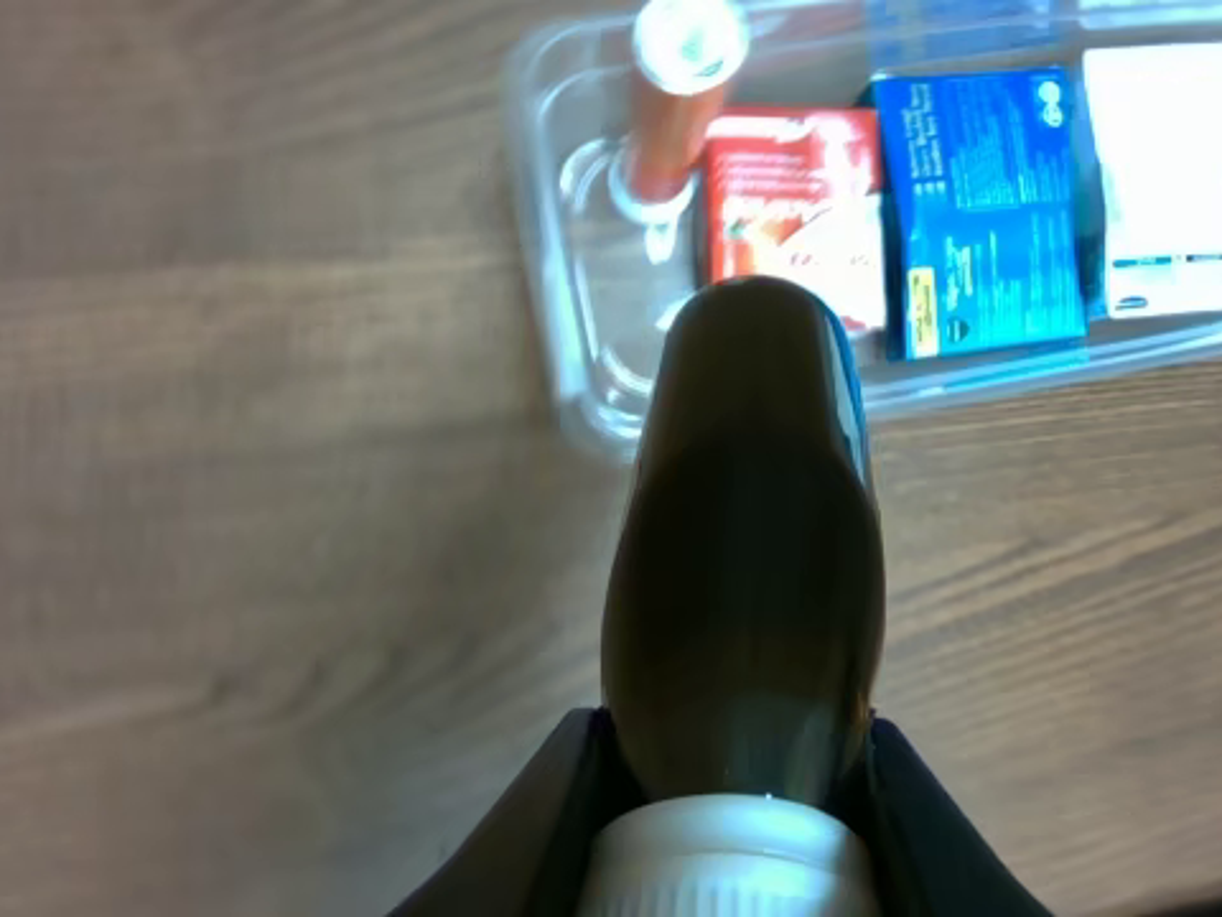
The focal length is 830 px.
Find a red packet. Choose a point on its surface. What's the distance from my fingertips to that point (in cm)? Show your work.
Where the fingertips would meet: at (718, 753), depth ≈ 9.5 cm
Red packet: at (793, 156), depth ≈ 32.2 cm
Ahead = object depth - fingertip depth = 32.2 - 9.5 = 22.7 cm
Right of the fingertips ≈ 2.7 cm
Down from the fingertips ≈ -15.2 cm
Straight-line distance = sqrt(ahead^2 + right^2 + down^2) = sqrt(22.7^2 + 2.7^2 + (-15.2)^2) = 27.5 cm
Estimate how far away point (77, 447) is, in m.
0.319
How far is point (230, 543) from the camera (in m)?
0.332
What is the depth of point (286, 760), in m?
0.342
